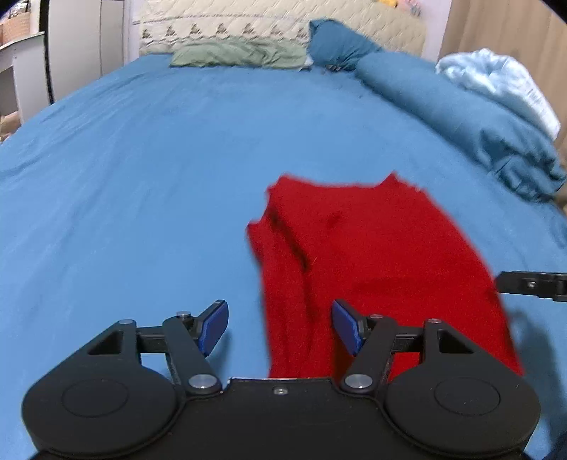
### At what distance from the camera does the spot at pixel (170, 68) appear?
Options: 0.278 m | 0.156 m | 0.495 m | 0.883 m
0.883 m

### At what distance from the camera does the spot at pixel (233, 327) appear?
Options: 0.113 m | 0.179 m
0.179 m

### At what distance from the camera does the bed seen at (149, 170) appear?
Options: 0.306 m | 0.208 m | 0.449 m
0.306 m

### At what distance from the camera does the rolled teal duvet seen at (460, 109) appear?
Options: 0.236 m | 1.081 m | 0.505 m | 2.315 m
0.505 m

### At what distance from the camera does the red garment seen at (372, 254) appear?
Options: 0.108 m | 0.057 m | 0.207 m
0.207 m

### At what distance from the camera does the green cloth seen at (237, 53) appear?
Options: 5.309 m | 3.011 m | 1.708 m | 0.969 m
0.969 m

